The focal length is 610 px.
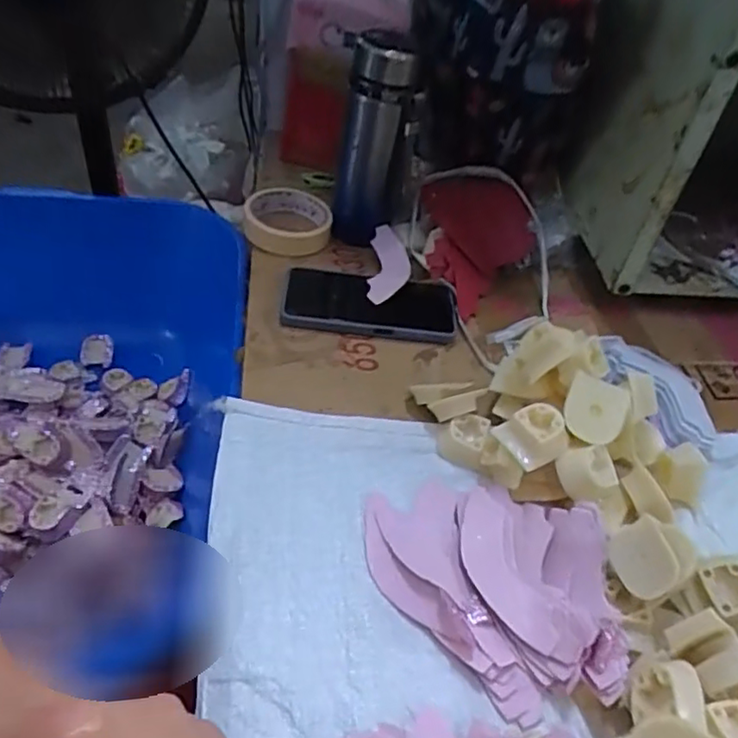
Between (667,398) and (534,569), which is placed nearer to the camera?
(534,569)

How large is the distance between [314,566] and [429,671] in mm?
95

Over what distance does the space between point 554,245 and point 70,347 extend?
62.9 centimetres

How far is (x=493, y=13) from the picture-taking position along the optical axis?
53.5cm

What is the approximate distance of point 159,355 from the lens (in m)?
0.855

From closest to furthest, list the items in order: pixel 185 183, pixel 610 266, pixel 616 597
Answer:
pixel 616 597, pixel 610 266, pixel 185 183

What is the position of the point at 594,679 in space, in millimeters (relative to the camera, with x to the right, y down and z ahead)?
(127, 175, 345)

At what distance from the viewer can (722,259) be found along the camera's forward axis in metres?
0.596

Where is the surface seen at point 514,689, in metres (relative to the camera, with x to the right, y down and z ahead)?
(0.085, 0.187, 0.358)

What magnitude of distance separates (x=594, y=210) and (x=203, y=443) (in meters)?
0.481

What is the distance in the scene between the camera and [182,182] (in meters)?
1.100

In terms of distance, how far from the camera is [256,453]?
0.452m

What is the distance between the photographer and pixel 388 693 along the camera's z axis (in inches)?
13.68

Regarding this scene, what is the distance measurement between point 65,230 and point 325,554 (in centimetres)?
62.4

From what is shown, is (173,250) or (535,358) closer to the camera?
(535,358)

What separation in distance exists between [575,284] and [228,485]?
442mm

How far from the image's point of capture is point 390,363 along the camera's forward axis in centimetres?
54.7

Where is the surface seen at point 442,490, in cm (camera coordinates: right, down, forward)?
(5.4, 8.8, 44.7)

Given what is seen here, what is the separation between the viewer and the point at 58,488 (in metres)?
0.580

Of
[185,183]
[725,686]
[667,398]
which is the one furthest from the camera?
[185,183]

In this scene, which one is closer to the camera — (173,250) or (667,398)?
(667,398)

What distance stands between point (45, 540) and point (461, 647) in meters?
0.403

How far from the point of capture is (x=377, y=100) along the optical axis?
0.570 metres
